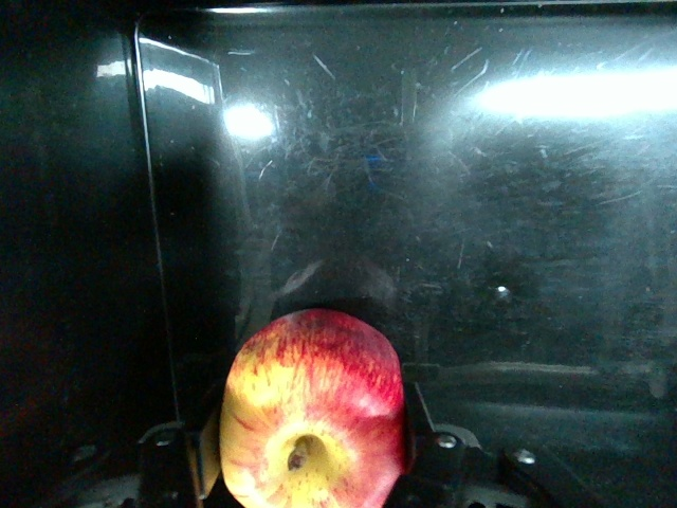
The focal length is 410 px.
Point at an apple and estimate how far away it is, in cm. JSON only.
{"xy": [313, 423], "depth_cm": 12.4}
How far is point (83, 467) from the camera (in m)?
0.10
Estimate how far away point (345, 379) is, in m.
0.13
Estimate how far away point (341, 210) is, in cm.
16.7
